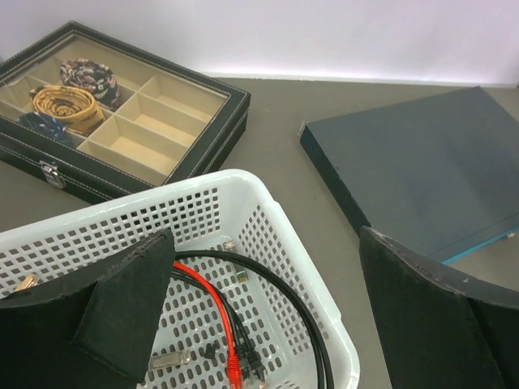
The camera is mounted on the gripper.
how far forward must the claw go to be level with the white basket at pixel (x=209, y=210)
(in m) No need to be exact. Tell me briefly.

0.15 m along the approach axis.

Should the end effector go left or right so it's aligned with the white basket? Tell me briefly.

Pretty sure it's left.

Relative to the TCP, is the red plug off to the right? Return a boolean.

false

